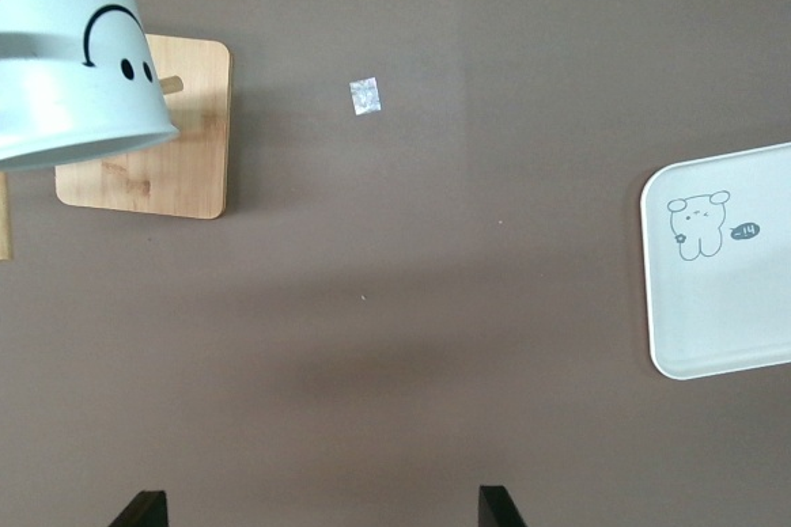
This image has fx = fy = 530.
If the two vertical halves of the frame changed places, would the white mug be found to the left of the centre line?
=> no
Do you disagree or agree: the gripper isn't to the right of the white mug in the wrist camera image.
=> disagree
